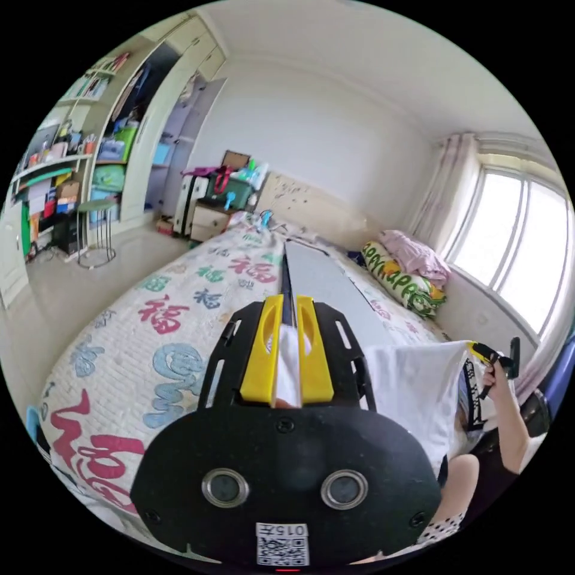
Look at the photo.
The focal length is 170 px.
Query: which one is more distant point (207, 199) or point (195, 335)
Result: The farther one is point (207, 199).
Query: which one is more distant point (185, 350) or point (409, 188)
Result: The farther one is point (409, 188).
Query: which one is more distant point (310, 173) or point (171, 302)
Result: The farther one is point (310, 173).
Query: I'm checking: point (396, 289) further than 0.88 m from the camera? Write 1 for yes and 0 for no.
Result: 1
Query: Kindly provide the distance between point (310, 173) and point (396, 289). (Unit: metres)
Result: Looks like 2.32 m.
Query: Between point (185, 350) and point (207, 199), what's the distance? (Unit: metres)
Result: Best guess: 2.50 m.
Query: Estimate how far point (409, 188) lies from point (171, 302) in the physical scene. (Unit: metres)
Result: That's roughly 4.05 m.
